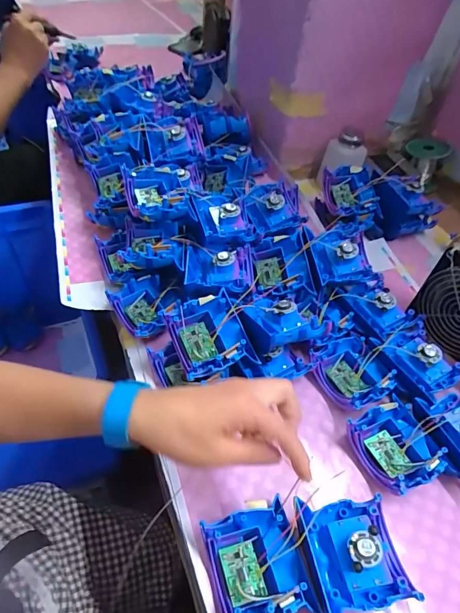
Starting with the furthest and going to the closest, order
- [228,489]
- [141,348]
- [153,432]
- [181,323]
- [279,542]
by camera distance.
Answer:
[141,348], [181,323], [228,489], [279,542], [153,432]

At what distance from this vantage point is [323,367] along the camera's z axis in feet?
1.525

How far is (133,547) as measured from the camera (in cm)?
51.1

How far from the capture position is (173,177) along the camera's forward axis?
0.530 metres

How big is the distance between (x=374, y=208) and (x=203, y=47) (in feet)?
2.734

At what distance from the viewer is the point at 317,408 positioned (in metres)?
0.448

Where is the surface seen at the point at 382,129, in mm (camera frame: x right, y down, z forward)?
(268, -312, 747)

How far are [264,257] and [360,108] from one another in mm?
361

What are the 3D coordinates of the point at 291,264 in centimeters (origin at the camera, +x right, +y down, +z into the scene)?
(7.8, -5.3, 52.7)

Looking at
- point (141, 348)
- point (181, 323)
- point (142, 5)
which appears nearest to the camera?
point (181, 323)

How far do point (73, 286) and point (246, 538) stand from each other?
0.373 m

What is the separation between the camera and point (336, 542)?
0.331 metres

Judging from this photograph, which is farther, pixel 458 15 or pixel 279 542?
pixel 458 15

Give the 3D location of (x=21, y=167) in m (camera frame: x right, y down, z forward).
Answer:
(-0.536, -0.351, 1.016)

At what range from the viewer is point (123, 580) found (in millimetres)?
493

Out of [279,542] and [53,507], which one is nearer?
[279,542]

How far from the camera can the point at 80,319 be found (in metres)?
1.020

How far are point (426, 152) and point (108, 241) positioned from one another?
0.575 metres

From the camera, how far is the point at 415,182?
2.102 feet

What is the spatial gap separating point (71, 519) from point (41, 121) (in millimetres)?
756

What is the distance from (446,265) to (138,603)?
0.577 meters

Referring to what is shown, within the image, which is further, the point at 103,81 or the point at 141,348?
the point at 103,81

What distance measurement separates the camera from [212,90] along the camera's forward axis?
85.0 centimetres
